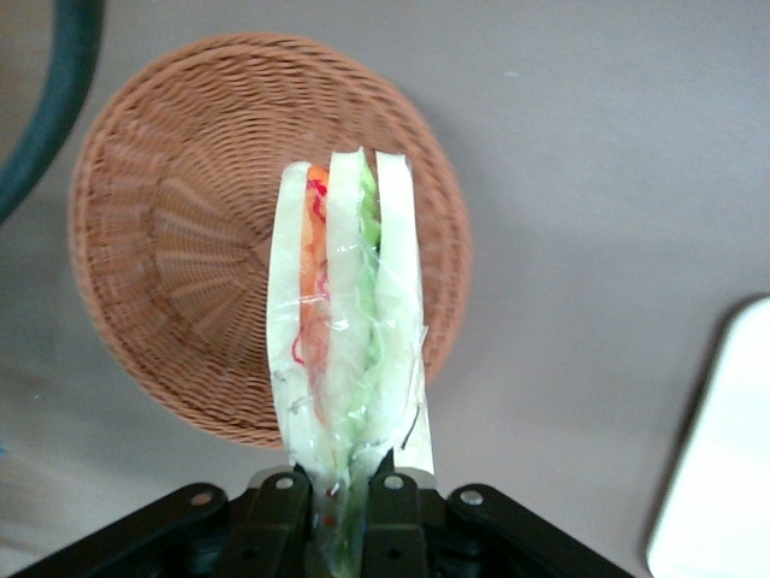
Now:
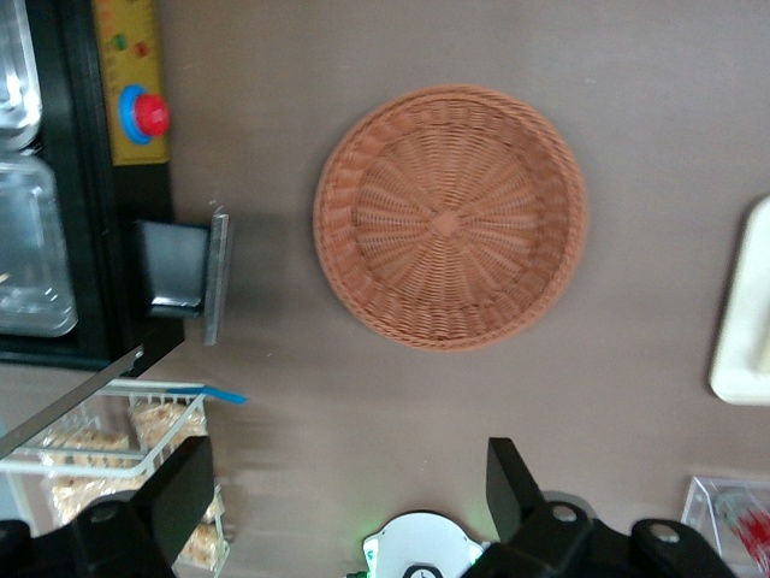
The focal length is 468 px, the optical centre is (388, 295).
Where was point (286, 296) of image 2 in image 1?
[65, 321]
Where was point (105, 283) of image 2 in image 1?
out of view
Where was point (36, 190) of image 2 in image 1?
out of view
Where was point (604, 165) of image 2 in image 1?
[522, 208]
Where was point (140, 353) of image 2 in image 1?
out of view
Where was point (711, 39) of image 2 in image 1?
[703, 37]
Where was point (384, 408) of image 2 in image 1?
hidden
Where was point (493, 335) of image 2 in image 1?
hidden
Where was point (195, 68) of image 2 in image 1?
out of view
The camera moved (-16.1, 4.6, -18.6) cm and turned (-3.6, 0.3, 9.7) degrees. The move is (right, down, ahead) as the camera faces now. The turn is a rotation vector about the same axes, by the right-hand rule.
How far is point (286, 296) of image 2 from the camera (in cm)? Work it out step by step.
In image 1: (65, 321)
Lens distortion: small
Without the rotation = (65, 321) rotated by (3.6, -0.3, -9.7) degrees = (70, 346)
Shift in x = 70 − 286 = -216 px
Pixels from centre = 70 − 388 = -318 px
Depth = (focal length × move right − pixels from centre × move ahead) / shift = (468 × (-16.1) − (-318) × (-18.6)) / (-216) = (-7534.8 − 5914.8) / (-216) = -13449.6 / (-216) = 62.3 cm
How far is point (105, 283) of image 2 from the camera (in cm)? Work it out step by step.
In image 1: out of view, so can't triangulate
Depth ≈ 46.8 cm
